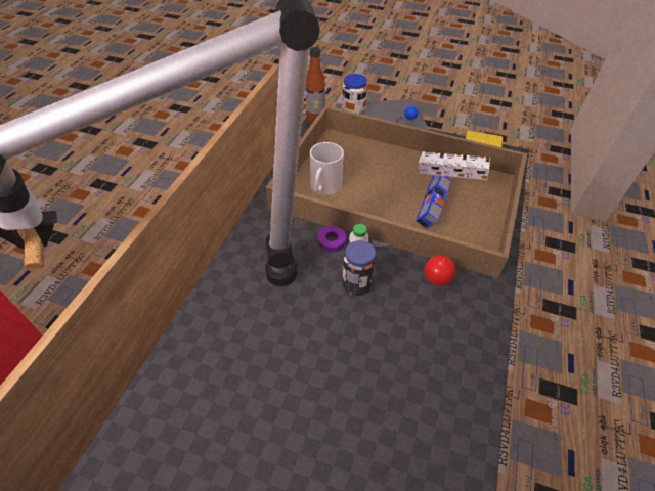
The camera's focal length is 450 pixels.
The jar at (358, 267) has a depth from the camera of 37 inches.
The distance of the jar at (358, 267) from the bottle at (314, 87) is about 26 inches.
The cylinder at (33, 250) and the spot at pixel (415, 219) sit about 33 inches from each other.
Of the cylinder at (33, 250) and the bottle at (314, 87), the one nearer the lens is the cylinder.
